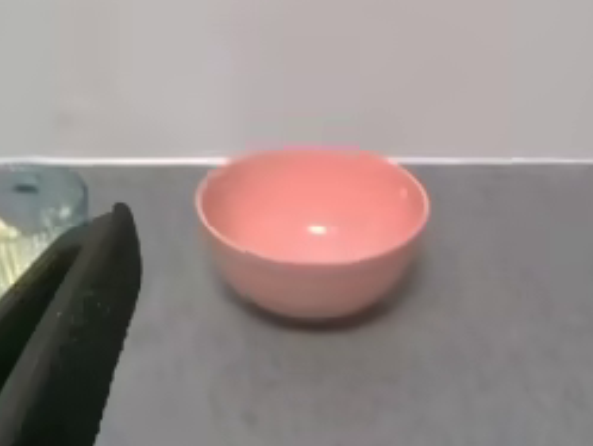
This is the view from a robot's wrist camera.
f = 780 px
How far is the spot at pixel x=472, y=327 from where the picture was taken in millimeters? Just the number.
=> 501
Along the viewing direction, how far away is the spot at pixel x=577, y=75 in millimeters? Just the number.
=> 669
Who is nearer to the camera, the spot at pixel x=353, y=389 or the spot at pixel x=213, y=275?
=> spot at pixel x=353, y=389
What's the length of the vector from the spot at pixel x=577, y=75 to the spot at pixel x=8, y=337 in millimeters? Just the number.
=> 655
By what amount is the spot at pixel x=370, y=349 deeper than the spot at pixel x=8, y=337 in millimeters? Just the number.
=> 390
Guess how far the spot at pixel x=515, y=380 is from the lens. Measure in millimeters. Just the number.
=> 458
